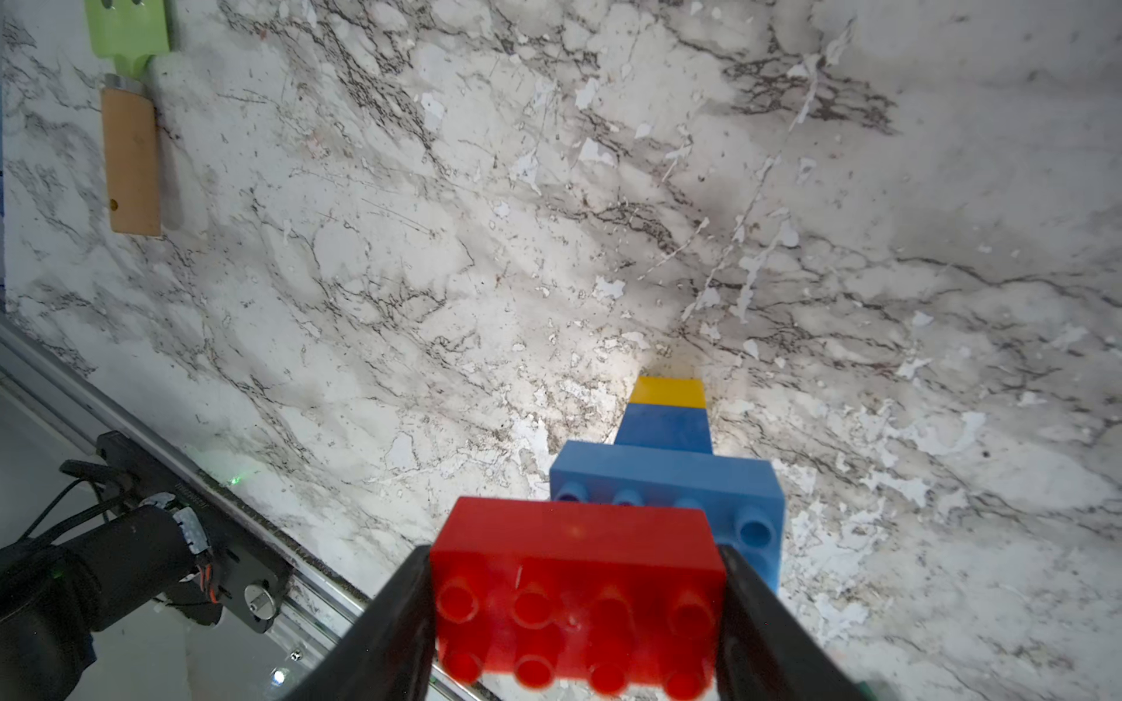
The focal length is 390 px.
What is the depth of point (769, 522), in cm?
10.5
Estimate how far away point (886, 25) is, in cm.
14.8
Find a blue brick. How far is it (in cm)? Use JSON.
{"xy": [665, 427], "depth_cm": 15.3}
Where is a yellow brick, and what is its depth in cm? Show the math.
Location: (668, 391)
Edge pixels: (633, 389), (704, 394)
Size in the image = sqrt((704 - 633)^2 + (394 - 389)^2) = 71 px
True size: about 3.2 cm
Distance from the camera = focal length * true size / size in the image = 390 * 3.2 / 71 = 17.6 cm
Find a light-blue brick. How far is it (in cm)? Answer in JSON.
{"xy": [747, 486], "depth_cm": 11.1}
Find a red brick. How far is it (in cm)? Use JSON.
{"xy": [577, 559], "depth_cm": 7.4}
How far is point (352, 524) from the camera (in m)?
0.281
